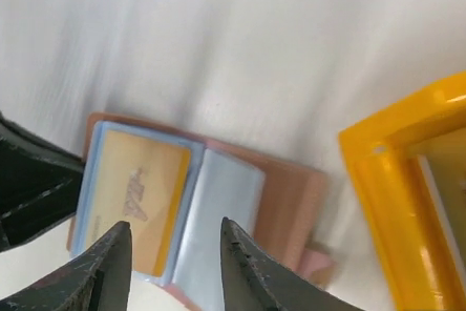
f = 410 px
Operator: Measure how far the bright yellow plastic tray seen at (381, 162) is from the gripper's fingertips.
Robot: Approximately 9.5 cm.
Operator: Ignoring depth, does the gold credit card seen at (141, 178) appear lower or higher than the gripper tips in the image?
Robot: Higher.
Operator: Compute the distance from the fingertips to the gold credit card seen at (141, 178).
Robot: Approximately 10.7 cm.
